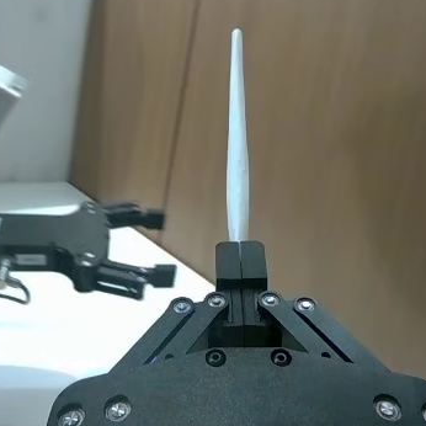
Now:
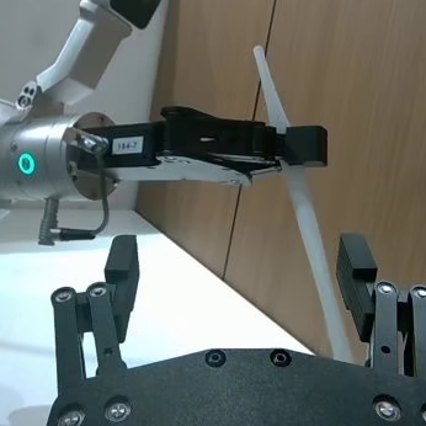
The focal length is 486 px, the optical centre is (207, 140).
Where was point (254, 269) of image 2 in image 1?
[188, 231]
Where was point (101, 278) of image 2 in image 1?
hidden
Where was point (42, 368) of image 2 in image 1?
out of view
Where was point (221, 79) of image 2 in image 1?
[151, 45]
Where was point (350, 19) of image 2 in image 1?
out of view
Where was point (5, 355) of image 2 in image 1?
out of view
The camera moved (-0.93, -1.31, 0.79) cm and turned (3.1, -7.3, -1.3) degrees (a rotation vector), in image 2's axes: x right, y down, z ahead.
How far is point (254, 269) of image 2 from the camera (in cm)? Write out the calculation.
In image 1: (188, 231)
Lens distortion: small
Corrected for the turn = (188, 231) rotated by (-3.1, 7.3, 1.3) degrees = (248, 259)
Shift in y = 259 − 269 = -10 px
Pixels from centre = 259 − 140 = 119 px
Depth = (focal length × move down − pixels from centre × move ahead) / shift = (486 × (-1.31) − 119 × 0.79) / (-10) = (-636.66 − 94.01) / (-10) = -730.67 / (-10) = 73.1 cm
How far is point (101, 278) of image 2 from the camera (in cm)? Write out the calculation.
In image 1: hidden, so can't triangulate
Depth by eye ≈ 72.7 cm
